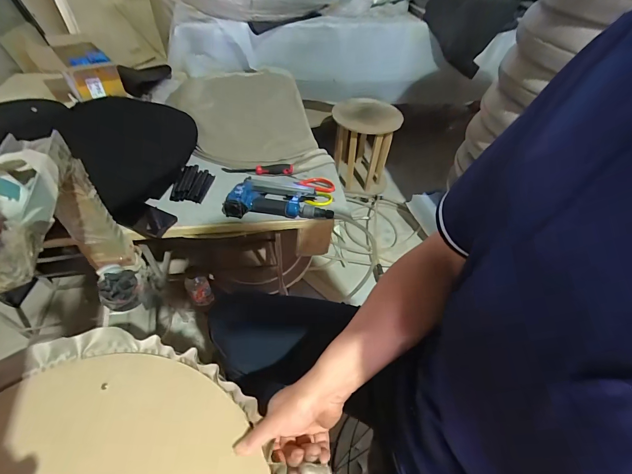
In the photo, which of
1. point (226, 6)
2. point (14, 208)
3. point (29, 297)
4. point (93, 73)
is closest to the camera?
point (14, 208)

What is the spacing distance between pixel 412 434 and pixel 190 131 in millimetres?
1052

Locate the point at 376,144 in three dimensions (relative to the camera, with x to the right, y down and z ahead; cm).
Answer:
(26.2, -40.0, 137.2)

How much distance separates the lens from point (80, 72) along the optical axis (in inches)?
39.02

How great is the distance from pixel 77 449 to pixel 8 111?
1.217 m

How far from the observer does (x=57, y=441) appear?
40.3 centimetres

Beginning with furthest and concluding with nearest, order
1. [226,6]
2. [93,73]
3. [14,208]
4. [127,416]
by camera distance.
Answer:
[226,6] → [93,73] → [127,416] → [14,208]

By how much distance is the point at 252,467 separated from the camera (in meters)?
0.467

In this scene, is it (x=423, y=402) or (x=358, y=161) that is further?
(x=358, y=161)

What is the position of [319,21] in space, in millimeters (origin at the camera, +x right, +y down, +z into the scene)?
(14, -860, 1257)

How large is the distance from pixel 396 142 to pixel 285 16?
77.3cm

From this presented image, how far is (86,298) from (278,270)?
74.3cm

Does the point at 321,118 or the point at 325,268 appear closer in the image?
the point at 325,268

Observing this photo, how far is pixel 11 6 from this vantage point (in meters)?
1.330

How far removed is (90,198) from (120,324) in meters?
0.280

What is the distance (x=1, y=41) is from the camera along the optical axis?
1249mm

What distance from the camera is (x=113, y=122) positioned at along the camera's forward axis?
3.710 ft

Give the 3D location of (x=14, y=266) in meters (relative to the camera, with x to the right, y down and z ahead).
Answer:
(-0.307, 0.030, 0.321)

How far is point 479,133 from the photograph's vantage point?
1.021m

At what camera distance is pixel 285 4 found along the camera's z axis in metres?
1.173

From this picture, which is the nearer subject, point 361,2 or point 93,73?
point 93,73

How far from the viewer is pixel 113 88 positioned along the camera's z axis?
3.519 feet

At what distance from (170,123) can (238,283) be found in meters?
0.594
